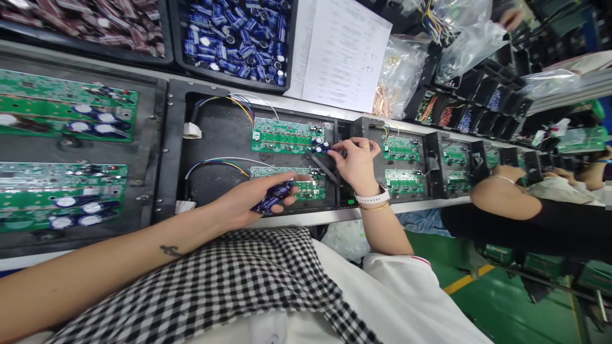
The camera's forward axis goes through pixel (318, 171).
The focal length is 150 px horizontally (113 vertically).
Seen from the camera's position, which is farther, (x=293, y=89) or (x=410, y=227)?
(x=410, y=227)

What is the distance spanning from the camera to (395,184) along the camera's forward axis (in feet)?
1.446

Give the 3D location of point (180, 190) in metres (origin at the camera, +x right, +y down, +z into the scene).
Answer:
(-0.225, 0.042, 0.245)

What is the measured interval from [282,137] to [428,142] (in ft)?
1.595

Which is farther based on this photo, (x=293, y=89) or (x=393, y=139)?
(x=393, y=139)

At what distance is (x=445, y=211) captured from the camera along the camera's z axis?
1.288 meters

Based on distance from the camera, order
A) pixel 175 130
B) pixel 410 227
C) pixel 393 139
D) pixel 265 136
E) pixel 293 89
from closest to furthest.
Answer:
pixel 175 130 < pixel 265 136 < pixel 293 89 < pixel 393 139 < pixel 410 227

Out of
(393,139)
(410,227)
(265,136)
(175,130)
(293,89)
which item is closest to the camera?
(175,130)

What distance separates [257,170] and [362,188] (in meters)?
0.208

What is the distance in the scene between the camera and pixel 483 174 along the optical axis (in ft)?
2.010

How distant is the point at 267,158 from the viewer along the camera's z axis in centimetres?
30.5

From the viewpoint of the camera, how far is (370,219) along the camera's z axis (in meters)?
0.300

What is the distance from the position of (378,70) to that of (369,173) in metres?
0.416

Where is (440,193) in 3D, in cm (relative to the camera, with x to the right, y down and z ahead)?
(39.0, 9.6, 47.5)

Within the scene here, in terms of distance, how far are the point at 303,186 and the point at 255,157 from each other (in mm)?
126

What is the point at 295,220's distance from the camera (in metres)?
0.331

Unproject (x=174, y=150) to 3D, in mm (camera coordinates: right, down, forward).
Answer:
(-206, -39, 216)

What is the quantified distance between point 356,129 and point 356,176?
187 mm

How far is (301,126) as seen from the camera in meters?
0.343

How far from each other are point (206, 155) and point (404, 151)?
1.704ft

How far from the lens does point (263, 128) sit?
1.017 ft

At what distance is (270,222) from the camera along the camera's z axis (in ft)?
1.031

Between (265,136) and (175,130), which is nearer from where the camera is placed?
(175,130)
